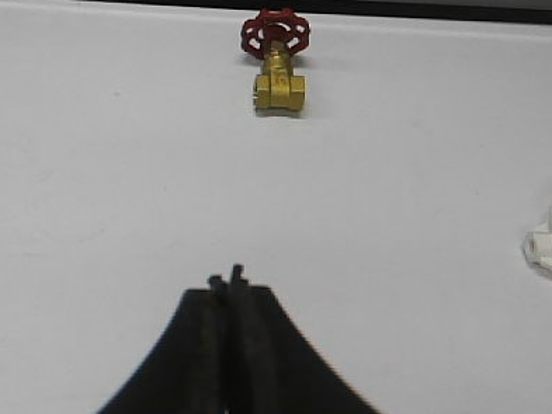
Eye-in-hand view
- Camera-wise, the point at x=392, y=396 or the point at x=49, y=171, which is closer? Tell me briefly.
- It looks like the point at x=392, y=396 is nearer.
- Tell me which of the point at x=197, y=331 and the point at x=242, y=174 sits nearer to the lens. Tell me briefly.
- Looks like the point at x=197, y=331.
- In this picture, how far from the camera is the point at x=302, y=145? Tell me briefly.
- Maybe 0.474 metres.
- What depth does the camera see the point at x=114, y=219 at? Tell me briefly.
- Estimated at 0.411 metres.
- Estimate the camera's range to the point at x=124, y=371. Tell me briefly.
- The point at x=124, y=371 sits about 0.350 metres away.
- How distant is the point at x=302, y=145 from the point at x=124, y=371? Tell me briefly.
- Just about 0.201 metres.
